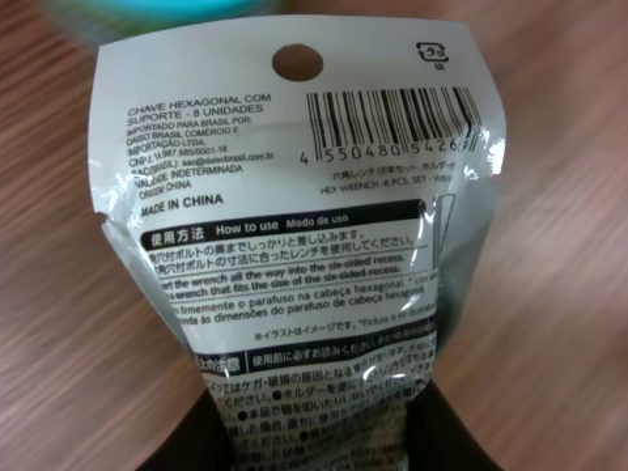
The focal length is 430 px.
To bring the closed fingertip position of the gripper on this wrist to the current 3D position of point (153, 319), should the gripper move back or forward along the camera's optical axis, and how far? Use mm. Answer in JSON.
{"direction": "forward", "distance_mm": 26}

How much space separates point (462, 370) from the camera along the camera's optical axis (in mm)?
155

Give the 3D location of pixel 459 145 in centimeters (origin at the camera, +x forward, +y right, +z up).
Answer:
(7.3, 2.5, 1.6)

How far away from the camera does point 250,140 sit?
0.07 m

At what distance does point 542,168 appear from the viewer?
0.550 ft

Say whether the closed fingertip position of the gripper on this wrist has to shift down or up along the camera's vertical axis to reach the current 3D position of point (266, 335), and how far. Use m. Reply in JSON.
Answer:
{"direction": "up", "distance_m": 0.018}

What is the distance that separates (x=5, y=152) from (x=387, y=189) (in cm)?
10.1

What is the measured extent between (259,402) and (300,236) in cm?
2.7

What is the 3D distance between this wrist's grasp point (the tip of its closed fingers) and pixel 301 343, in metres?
0.03

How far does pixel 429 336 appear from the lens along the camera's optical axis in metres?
0.07

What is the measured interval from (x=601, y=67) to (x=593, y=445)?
16.3 centimetres

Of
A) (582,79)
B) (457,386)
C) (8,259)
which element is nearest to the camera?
(8,259)

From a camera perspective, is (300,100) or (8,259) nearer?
(300,100)

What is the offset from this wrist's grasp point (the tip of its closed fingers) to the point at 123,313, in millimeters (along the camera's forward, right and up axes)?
(24, -54, 12)

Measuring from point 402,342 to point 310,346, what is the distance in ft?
0.05

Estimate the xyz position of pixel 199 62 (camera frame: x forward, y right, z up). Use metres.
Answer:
(0.074, -0.020, 0.030)

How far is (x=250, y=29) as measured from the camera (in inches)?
3.01

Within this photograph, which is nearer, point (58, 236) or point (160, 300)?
point (160, 300)

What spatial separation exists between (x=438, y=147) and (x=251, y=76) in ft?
0.11

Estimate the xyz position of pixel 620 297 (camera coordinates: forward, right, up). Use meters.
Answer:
(0.182, 0.136, -0.027)

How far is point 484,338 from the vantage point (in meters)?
0.16

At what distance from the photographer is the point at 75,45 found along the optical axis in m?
0.12

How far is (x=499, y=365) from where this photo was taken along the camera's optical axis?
6.33 inches

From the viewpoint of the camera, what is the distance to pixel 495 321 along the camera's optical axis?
16.0 centimetres

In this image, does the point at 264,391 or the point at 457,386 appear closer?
the point at 264,391

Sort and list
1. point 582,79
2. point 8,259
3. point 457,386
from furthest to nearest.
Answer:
point 582,79
point 457,386
point 8,259

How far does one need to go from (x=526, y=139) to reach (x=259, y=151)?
136mm
